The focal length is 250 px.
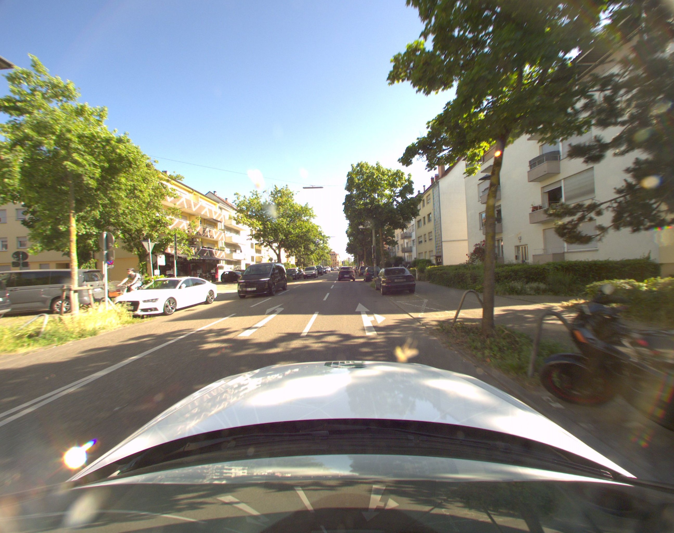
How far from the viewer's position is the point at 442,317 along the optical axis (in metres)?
7.06

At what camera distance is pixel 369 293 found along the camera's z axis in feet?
46.1

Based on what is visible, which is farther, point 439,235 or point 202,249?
point 439,235

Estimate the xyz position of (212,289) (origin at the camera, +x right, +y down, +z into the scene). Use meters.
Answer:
(-6.68, 1.26, 13.02)

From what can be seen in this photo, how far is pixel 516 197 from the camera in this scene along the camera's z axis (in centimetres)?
1970

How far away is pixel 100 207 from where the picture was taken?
8956 mm

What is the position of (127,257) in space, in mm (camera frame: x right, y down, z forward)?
(-20991, -784, 24735)

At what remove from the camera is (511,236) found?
20.3 metres

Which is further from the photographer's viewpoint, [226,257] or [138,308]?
[226,257]

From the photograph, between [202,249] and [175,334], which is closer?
[175,334]

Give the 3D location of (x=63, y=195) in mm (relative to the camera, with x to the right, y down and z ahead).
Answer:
(-8302, -2032, 7512)

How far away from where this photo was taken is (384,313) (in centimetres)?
799

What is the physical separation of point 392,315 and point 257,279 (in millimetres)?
9058

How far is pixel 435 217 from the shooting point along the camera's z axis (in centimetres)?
3555

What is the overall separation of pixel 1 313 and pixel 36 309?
1.55m

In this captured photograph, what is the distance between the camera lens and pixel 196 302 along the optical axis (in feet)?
38.0

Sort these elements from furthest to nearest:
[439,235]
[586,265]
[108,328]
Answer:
[439,235], [586,265], [108,328]

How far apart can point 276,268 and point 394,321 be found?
36.5 ft

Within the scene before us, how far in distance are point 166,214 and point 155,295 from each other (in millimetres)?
17030

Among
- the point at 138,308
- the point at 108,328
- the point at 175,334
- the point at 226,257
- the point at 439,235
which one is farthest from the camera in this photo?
the point at 226,257

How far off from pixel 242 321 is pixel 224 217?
3497 cm

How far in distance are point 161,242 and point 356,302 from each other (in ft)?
69.6

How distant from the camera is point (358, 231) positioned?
1299 inches
